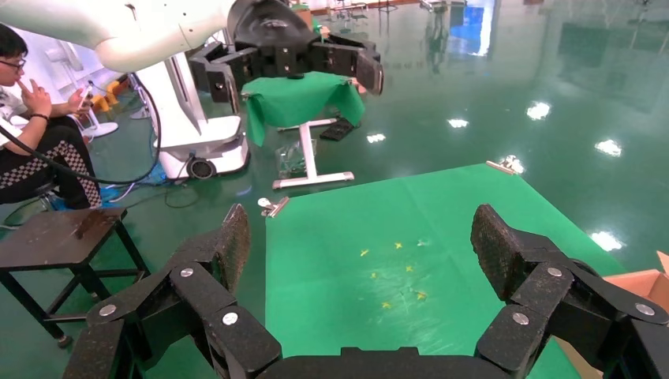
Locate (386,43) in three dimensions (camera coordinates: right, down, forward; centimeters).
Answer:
(61.3, -187.0, 427.0)

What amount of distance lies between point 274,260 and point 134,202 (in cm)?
198.6

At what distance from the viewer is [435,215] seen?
727mm

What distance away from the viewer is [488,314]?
0.522 m

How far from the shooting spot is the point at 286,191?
2.227 m

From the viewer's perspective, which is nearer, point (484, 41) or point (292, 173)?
point (292, 173)

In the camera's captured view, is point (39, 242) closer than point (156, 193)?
Yes

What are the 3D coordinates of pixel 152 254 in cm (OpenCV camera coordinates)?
(-97.0, 32.3, 180.2)

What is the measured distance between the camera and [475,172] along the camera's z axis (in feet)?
2.792

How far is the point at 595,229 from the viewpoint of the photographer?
4.970 ft

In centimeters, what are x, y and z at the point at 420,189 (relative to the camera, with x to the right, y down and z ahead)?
(19.7, -0.8, 81.0)

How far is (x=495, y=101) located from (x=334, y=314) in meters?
2.630

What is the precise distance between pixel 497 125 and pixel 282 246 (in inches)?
84.32

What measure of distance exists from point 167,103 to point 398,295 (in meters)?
2.199

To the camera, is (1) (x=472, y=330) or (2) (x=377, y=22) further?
(2) (x=377, y=22)

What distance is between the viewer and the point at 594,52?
3.352 m

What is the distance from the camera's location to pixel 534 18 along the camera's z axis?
460.9cm

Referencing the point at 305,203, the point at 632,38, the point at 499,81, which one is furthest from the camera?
the point at 632,38

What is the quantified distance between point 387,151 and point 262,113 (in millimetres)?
868

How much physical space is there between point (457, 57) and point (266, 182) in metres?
2.532

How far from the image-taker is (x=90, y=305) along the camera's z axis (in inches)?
58.76

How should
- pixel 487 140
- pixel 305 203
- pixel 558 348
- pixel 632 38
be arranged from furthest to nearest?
pixel 632 38 > pixel 487 140 > pixel 305 203 > pixel 558 348

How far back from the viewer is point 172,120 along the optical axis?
2296 millimetres
